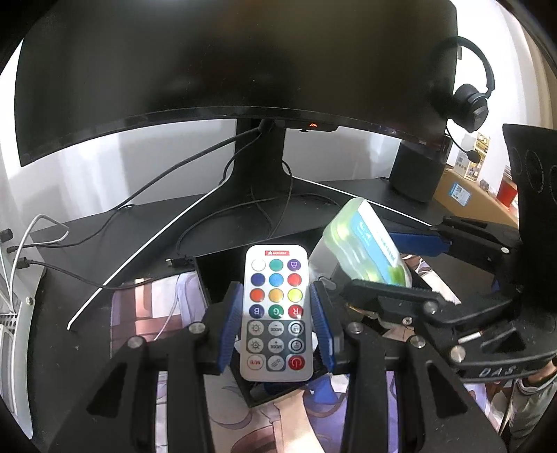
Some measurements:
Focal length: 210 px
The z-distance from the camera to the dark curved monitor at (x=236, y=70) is 13.5 centimetres.
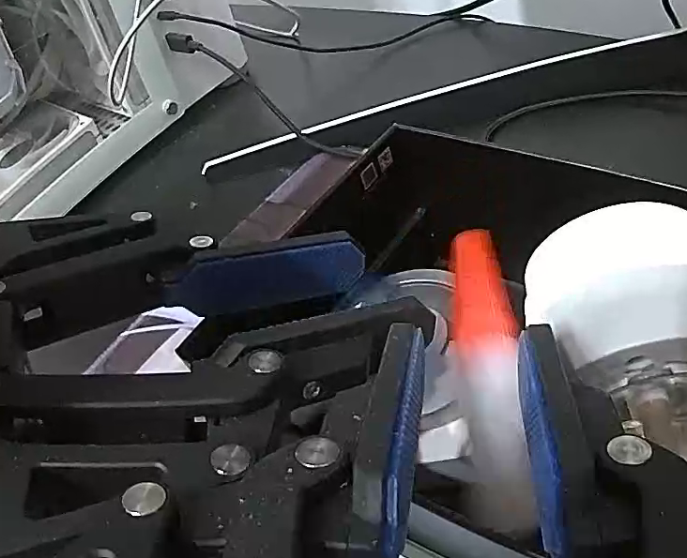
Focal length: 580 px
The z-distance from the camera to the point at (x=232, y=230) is 32.0 centimetres.
